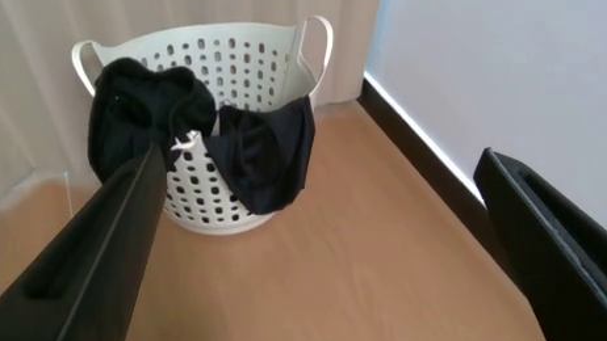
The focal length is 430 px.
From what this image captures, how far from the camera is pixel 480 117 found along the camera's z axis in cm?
87.1

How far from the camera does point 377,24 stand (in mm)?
1104

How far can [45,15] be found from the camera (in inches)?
30.17

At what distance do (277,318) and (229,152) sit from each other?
34.3cm

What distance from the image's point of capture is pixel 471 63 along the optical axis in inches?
33.66

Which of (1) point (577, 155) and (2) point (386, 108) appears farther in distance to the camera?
(2) point (386, 108)

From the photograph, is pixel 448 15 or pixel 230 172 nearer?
pixel 230 172

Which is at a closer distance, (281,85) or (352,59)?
(281,85)

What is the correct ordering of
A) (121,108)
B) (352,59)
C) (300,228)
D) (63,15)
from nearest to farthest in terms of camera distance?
(121,108) → (63,15) → (300,228) → (352,59)

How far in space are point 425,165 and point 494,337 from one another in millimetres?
418

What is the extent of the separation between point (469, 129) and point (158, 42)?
0.68 meters

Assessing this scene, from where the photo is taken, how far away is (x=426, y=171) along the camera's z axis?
3.473ft

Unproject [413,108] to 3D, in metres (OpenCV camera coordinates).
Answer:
(0.269, -0.152, 1.064)

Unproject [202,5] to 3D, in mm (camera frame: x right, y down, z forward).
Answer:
(-209, -343, 896)

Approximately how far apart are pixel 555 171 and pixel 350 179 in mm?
454

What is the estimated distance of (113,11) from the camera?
2.628 feet

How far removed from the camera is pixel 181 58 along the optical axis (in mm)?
949

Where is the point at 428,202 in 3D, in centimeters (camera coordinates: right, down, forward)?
(30.0, 7.7, 103.0)

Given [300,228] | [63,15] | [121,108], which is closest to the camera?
[121,108]

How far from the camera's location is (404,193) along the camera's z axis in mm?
1046

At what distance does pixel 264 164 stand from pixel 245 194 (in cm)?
6.4

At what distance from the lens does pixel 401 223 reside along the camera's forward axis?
0.99m

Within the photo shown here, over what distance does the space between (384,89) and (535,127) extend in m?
0.46
